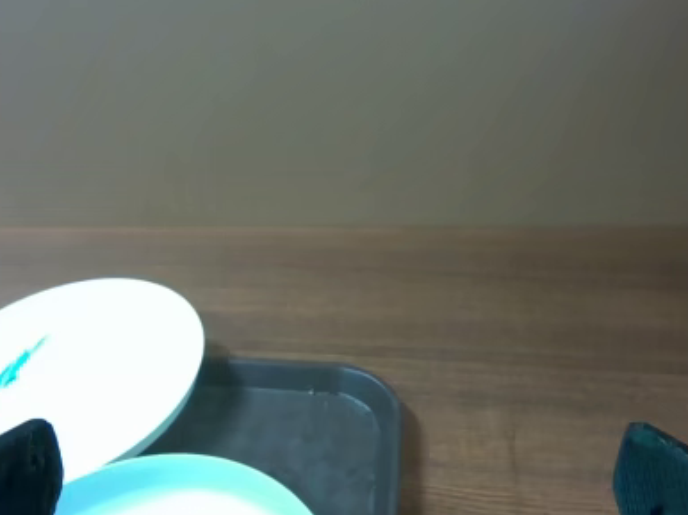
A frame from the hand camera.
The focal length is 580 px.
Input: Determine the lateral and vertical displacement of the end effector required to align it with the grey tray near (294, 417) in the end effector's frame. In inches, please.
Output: 1.2 inches to the left, 7.3 inches down
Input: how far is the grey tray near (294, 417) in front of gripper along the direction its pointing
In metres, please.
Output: 0.214 metres
